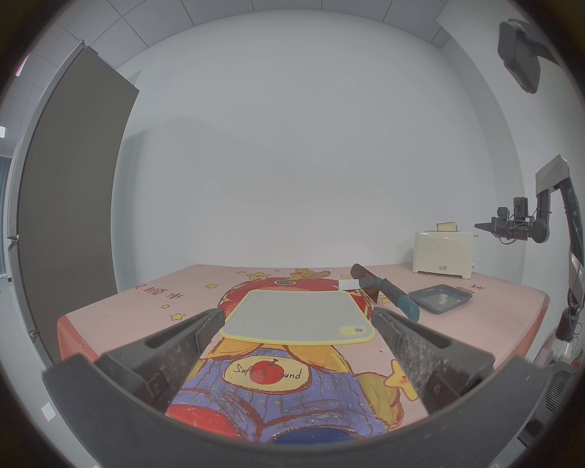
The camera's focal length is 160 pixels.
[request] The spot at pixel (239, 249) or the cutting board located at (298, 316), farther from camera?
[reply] spot at pixel (239, 249)
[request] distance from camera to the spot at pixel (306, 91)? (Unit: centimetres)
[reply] 63.6
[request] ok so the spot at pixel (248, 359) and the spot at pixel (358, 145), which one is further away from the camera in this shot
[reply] spot at pixel (358, 145)
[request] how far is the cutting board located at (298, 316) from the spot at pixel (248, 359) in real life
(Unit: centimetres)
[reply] 13.3
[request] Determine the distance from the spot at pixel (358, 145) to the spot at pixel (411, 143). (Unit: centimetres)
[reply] 31.8
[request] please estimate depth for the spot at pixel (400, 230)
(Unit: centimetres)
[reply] 65.3
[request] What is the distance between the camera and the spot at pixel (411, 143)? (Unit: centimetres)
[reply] 63.7
